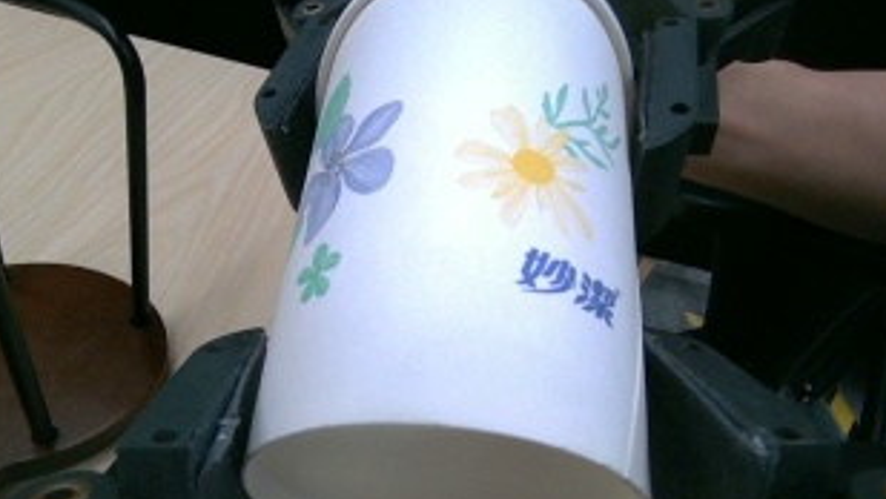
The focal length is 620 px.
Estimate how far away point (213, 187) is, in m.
0.36
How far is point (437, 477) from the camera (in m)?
0.07
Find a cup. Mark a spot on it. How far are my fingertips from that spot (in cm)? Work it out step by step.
Where the fingertips would meet: at (440, 374), depth ≈ 11.4 cm
Cup: at (448, 457), depth ≈ 6.9 cm
Forward = object depth - fingertip depth = 6.9 - 11.4 = -4.5 cm
Right of the fingertips ≈ -0.3 cm
Down from the fingertips ≈ 0.6 cm
Distance = √(forward² + right² + down²) = √((-4.5)² + (-0.3)² + 0.6²) = 4.5 cm
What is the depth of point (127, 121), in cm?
20.2
